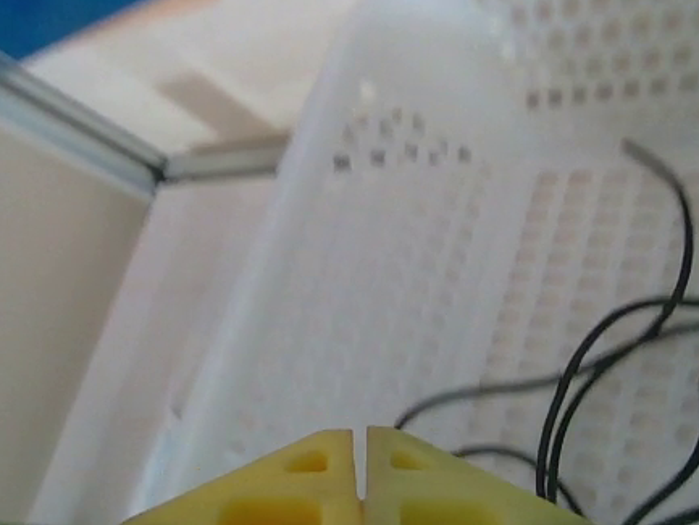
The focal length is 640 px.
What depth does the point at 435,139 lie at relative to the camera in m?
0.273

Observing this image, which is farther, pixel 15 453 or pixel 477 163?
pixel 15 453

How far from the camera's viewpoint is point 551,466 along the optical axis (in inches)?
9.18

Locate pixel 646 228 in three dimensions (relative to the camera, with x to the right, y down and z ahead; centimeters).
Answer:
(11.5, -1.3, 24.5)

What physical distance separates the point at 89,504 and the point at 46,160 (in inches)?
11.24

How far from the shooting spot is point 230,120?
0.473m

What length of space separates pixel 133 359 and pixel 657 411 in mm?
356

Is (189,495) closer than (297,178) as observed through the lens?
Yes

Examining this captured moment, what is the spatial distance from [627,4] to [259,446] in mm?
199

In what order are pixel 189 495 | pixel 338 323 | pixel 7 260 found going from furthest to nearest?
pixel 7 260, pixel 338 323, pixel 189 495

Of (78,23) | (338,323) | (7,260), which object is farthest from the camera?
(7,260)

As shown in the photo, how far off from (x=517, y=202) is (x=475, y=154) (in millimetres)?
29

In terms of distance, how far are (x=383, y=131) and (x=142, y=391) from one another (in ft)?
0.897

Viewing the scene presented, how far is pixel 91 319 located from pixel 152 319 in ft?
0.457

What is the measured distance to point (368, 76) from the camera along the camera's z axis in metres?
0.253

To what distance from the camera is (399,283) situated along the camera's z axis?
26.3 cm

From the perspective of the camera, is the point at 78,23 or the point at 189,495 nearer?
the point at 189,495

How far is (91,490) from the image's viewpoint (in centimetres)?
43.1

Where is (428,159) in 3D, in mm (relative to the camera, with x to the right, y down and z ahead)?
(34, -45, 271)

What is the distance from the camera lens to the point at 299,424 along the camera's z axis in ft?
0.777

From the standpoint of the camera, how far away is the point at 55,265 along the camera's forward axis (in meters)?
0.548

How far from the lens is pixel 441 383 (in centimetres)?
27.0

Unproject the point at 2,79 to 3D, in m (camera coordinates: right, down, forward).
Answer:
(-0.270, -0.142, 0.486)
